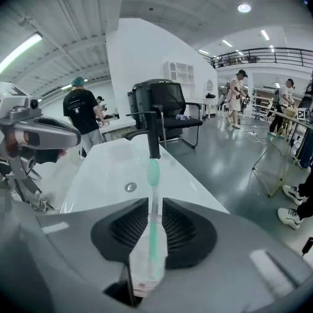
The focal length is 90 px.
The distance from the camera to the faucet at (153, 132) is 31.9 cm.
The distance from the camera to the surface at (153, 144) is 33.9 cm.
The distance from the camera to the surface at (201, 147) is 134.5 cm.
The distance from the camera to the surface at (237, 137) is 146.1 cm.
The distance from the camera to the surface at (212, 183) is 77.4 cm.
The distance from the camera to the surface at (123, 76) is 134.0 cm.
